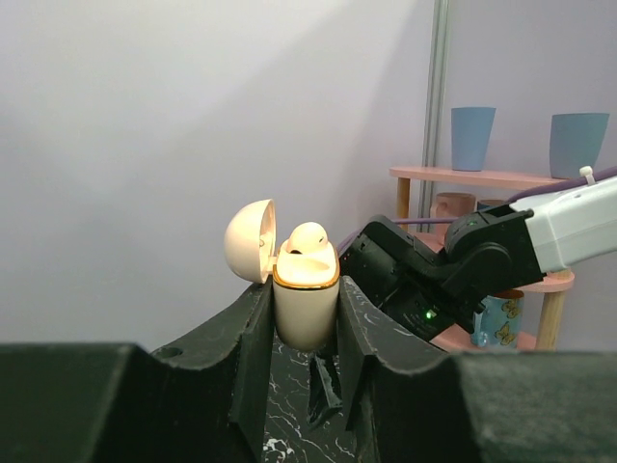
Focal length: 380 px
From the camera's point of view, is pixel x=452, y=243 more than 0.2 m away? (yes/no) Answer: yes
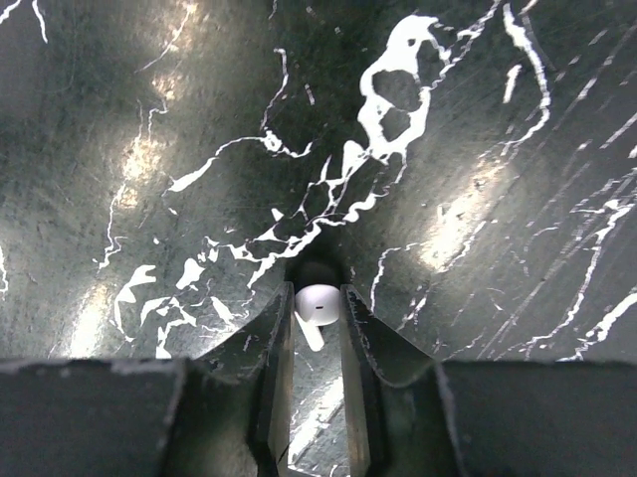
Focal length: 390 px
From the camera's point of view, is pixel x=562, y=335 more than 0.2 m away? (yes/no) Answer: no
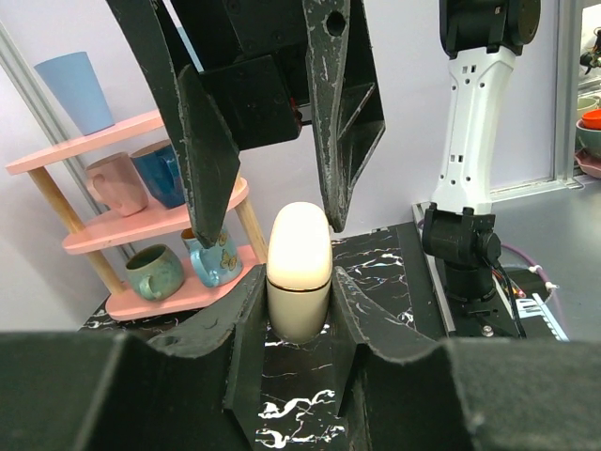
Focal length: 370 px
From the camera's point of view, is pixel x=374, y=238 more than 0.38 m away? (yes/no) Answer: yes
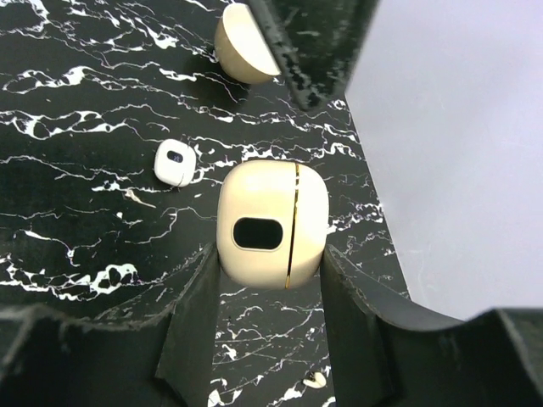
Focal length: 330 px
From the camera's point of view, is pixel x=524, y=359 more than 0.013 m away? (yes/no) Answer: yes
